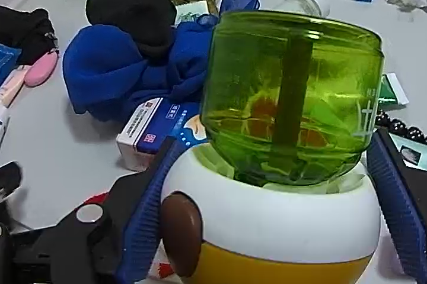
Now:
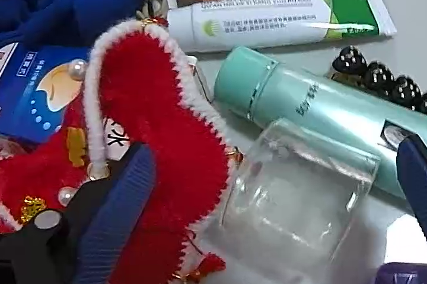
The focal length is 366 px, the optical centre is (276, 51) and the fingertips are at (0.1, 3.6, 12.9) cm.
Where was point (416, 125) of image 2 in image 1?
[421, 149]
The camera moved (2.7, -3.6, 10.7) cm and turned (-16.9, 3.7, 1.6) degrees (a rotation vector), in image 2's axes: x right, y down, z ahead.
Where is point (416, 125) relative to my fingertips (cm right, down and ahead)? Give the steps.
Match in image 1: (421, 149)
Lens distortion: too large to triangulate
Estimated depth ~ 13.8 cm
Right of the camera ~ 5.7 cm
Down from the camera ~ 3.0 cm
Offset = (right, down, depth) - fingertips = (5.7, 3.0, 13.8) - (0.1, 3.6, 12.9) = (5.6, -0.6, 0.9) cm
Between the fingers? no
